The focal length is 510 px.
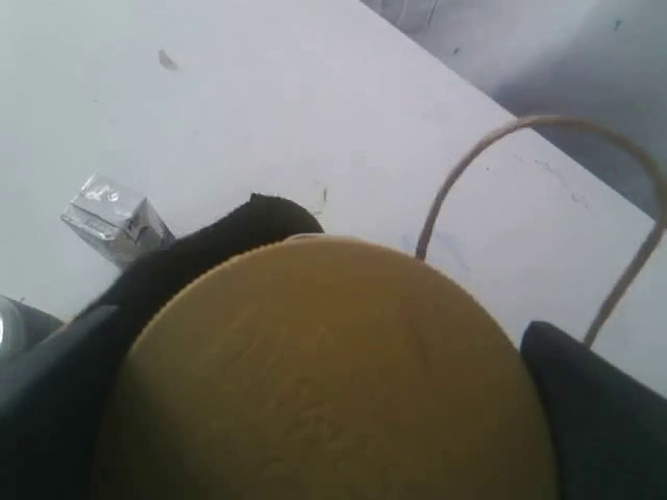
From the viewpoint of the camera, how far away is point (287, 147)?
20.28 inches

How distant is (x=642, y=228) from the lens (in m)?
0.507

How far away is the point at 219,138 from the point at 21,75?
0.719ft

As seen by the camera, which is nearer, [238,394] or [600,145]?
[238,394]

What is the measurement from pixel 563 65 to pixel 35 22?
57.1 cm

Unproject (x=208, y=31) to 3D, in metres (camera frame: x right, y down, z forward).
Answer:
(-0.135, -0.214, 0.568)

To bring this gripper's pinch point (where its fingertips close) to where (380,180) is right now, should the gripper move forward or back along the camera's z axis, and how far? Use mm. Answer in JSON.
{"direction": "forward", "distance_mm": 385}

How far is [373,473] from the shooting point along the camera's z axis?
0.098 meters

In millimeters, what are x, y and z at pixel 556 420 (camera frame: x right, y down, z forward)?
(45, 39, 104)

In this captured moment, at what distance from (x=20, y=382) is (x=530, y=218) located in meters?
0.486

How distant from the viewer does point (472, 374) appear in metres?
0.108

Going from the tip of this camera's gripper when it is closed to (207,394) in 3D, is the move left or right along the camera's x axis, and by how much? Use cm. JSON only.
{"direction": "left", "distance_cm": 2.4}

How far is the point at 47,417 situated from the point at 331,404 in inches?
1.93

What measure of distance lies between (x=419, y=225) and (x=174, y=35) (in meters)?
0.336

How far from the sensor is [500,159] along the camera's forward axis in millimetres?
522

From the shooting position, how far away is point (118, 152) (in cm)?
50.5

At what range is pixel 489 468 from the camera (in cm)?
10.2

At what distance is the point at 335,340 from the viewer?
10.5 centimetres

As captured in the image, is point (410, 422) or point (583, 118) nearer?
point (410, 422)

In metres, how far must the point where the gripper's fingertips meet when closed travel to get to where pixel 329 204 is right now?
0.377

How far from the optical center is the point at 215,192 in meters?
0.492

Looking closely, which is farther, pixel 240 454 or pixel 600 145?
pixel 600 145

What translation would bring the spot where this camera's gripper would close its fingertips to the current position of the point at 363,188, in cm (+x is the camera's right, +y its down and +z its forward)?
(3.1, -6.9, 38.1)

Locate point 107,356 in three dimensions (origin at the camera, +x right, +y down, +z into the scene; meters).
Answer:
(-0.044, 0.026, 0.102)

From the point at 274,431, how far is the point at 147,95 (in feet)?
1.642
